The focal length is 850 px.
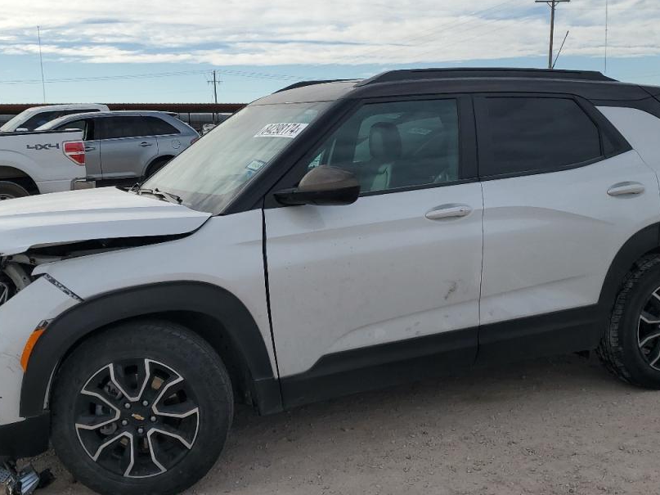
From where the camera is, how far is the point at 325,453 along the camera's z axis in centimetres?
425

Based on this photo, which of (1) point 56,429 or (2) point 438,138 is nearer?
(1) point 56,429

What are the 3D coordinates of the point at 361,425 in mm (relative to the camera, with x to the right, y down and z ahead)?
(173, 964, 4603)

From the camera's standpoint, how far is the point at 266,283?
12.6ft

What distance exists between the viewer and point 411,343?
4201 mm

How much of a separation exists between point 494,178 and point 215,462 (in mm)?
1999

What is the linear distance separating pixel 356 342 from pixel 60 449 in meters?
1.44

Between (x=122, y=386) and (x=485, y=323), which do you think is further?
(x=485, y=323)

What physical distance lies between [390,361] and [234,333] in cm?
83

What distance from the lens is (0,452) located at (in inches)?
137

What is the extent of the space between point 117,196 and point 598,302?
267 centimetres

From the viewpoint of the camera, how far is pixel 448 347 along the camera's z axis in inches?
170

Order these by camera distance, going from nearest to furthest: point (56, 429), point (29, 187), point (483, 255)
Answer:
point (56, 429)
point (483, 255)
point (29, 187)

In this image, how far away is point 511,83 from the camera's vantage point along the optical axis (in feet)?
15.3

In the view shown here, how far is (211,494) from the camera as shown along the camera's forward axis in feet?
12.5

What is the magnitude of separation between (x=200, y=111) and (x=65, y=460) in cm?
3725

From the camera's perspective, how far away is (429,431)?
4.50 metres

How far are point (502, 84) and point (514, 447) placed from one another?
1.90 m

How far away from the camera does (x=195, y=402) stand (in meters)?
3.67

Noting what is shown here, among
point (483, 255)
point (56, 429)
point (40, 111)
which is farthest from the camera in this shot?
point (40, 111)

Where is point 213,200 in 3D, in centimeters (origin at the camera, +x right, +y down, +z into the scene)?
(-56, -22, 404)

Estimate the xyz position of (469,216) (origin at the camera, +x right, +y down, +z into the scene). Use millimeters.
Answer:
(689, -153, 4281)

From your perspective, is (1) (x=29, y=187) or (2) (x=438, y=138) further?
(1) (x=29, y=187)
